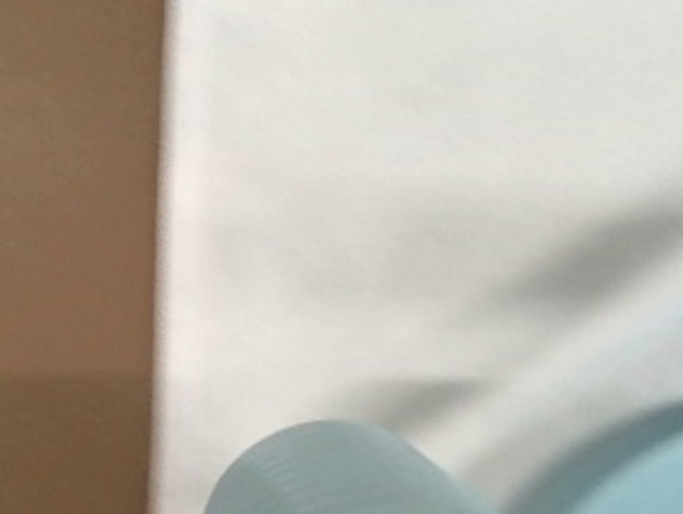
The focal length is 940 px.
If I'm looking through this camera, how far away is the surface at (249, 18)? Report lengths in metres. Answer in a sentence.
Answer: The distance from the camera to the surface at (249, 18) is 0.279 m.
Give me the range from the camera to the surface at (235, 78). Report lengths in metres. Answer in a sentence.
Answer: By my estimate, the surface at (235, 78) is 0.280 m from the camera.
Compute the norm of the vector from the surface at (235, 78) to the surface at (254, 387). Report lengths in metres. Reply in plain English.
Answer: Straight-line distance, the surface at (235, 78) to the surface at (254, 387): 0.093 m.
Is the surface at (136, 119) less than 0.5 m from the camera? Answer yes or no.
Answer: Yes.
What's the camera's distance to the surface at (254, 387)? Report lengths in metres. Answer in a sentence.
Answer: The depth of the surface at (254, 387) is 0.288 m.
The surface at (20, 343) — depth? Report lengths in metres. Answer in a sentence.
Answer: Looking through the camera, the surface at (20, 343) is about 0.278 m away.
